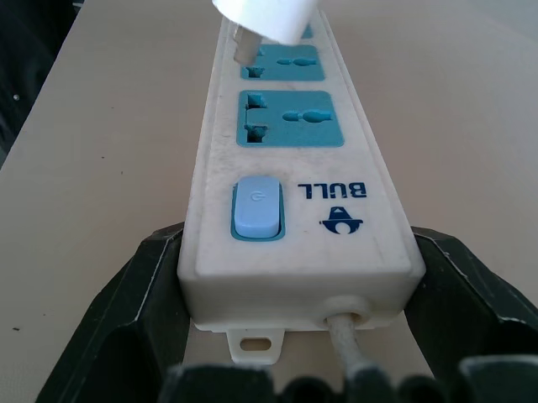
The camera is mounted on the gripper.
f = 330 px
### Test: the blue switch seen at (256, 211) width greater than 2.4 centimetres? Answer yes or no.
no

